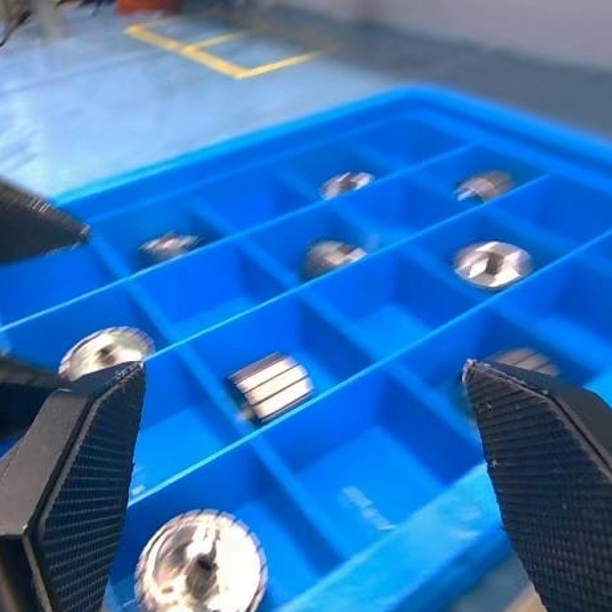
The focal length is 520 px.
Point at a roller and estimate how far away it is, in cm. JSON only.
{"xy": [202, 572], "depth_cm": 14.4}
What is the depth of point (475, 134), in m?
0.288
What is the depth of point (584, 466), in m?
0.069
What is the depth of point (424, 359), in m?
0.191
